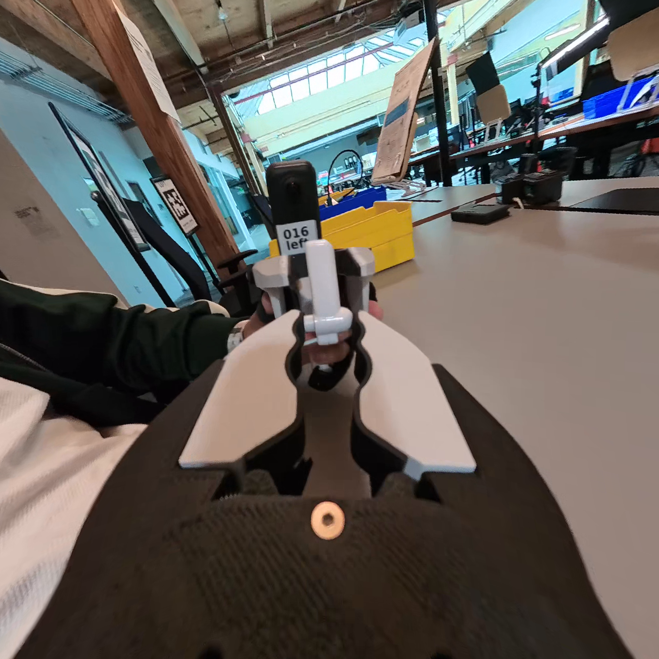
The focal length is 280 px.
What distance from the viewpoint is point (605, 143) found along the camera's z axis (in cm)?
156.4

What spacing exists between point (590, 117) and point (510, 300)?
2.283 meters

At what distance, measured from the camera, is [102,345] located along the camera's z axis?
0.365 metres

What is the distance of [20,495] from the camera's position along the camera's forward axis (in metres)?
0.184

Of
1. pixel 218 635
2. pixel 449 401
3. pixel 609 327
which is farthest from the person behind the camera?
pixel 609 327

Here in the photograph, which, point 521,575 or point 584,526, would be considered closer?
point 521,575

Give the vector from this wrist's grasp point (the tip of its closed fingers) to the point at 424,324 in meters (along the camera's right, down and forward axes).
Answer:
(0.116, 0.001, 0.191)

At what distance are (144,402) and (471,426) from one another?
41.1 cm

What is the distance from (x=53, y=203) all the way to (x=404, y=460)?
14.857 feet

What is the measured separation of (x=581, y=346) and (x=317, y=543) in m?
0.283

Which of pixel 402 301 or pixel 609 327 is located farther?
pixel 402 301

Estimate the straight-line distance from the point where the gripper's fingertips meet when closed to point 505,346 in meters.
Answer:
0.203

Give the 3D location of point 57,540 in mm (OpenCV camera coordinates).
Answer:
(-171, 132, 173)

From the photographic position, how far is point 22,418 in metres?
0.227

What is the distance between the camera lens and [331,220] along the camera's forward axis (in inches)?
26.14

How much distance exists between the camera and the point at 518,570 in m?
0.045

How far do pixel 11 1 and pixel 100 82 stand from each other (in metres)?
1.801

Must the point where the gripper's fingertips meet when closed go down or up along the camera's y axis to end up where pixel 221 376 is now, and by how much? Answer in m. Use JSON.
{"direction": "down", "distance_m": 0.022}

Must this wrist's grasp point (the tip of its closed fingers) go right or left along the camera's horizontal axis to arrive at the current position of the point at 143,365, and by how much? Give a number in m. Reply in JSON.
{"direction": "left", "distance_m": 0.252}

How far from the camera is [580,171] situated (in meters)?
2.026

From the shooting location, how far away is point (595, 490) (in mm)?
147

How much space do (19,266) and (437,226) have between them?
4.516 metres

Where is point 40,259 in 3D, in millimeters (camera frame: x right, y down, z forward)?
(-3308, -799, 3163)

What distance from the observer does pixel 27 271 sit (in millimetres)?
3155

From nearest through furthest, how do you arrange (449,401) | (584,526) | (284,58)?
1. (449,401)
2. (584,526)
3. (284,58)

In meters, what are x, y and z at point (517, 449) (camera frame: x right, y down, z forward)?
(0.046, 0.030, 0.068)

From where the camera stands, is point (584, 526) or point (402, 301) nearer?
point (584, 526)
